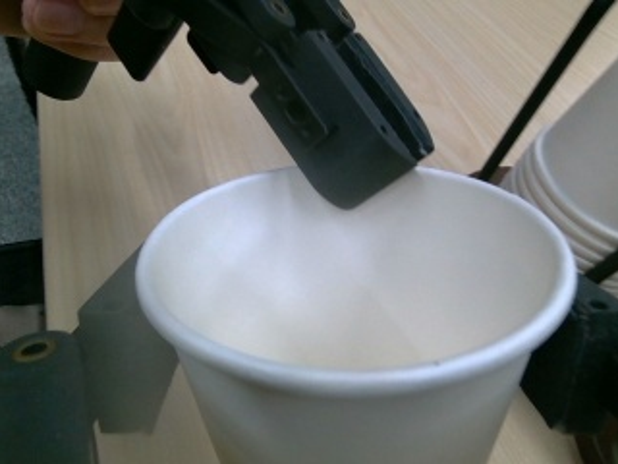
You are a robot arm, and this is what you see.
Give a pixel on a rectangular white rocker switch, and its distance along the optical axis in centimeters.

not visible

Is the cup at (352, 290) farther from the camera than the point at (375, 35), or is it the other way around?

point at (375, 35)

